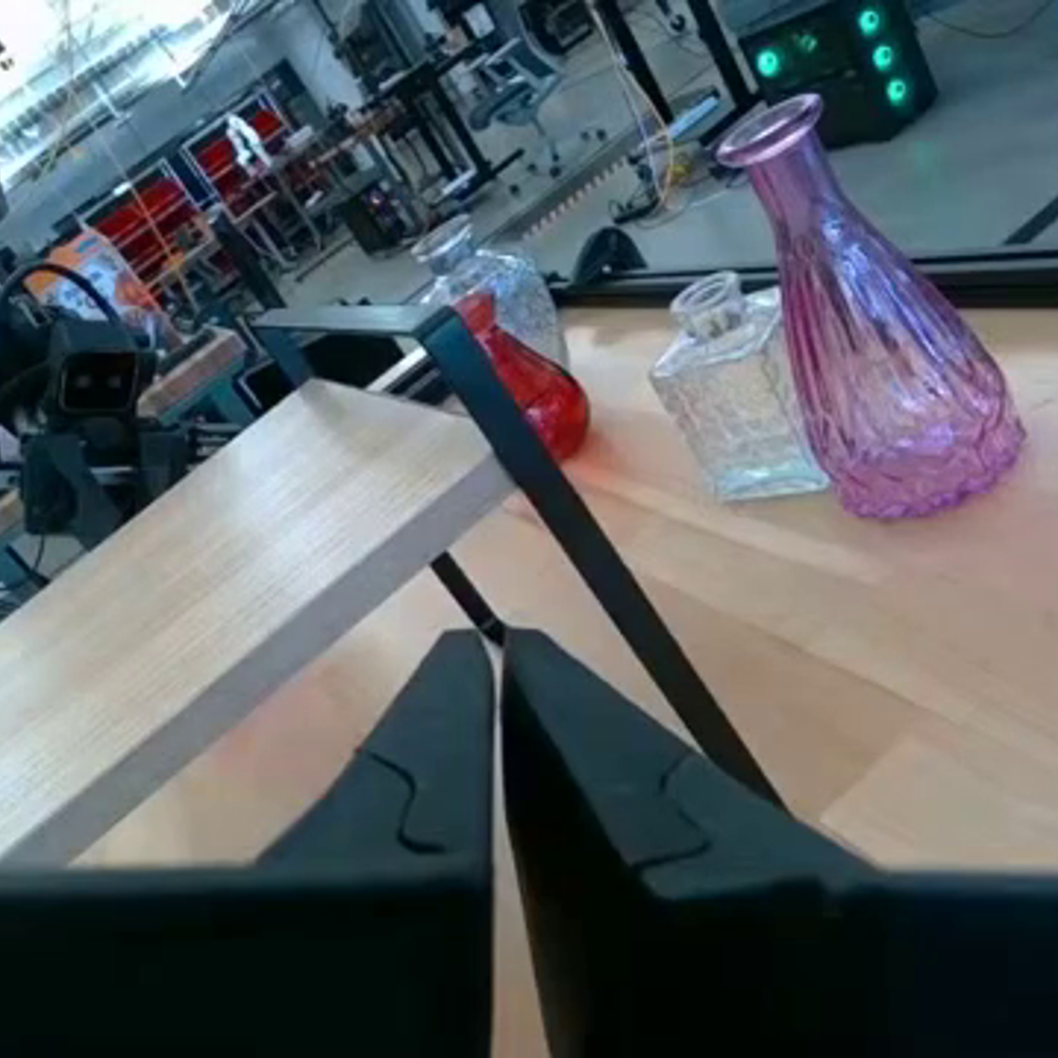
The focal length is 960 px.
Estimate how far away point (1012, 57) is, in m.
2.585
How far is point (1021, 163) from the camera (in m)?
2.109
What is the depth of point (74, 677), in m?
0.267
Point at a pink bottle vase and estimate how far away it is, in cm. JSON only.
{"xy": [909, 412], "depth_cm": 33.3}
